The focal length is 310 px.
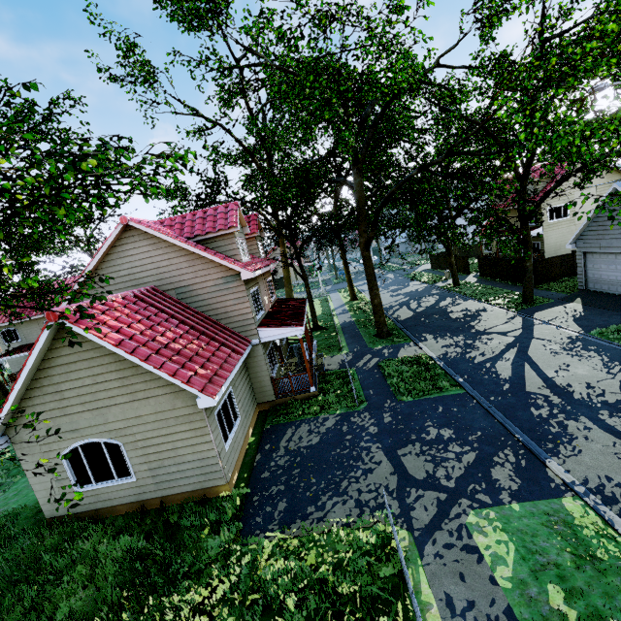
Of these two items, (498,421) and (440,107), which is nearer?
(498,421)

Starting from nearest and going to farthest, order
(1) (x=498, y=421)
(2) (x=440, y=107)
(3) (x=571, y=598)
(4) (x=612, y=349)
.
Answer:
(3) (x=571, y=598), (1) (x=498, y=421), (4) (x=612, y=349), (2) (x=440, y=107)

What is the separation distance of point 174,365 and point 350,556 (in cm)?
643

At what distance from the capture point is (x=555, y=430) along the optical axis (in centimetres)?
946

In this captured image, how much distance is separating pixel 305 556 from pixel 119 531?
5.93 meters

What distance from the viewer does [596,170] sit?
741 inches

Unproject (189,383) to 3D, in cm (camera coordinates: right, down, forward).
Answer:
(-337, 204, 866)

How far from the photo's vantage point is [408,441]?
10242 mm

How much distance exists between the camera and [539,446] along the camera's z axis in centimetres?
902

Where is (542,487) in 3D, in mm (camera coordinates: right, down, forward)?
(5748, 4380, 7680)

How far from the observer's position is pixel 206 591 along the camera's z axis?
21.8ft

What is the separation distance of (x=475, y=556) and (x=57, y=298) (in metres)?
9.46

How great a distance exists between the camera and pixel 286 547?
24.4 feet

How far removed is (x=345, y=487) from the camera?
29.1 feet

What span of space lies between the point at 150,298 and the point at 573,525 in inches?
554

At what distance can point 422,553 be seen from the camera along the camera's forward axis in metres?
6.70

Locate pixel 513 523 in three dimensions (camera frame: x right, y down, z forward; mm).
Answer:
(4534, 4751, 6926)

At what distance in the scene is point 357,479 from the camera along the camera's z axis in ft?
29.8

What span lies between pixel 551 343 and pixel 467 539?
474 inches

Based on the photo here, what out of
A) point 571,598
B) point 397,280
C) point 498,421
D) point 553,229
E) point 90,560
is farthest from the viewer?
point 397,280

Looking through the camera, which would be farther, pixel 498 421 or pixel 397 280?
pixel 397 280

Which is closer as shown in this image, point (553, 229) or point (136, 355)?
point (136, 355)

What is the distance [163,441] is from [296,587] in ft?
17.6
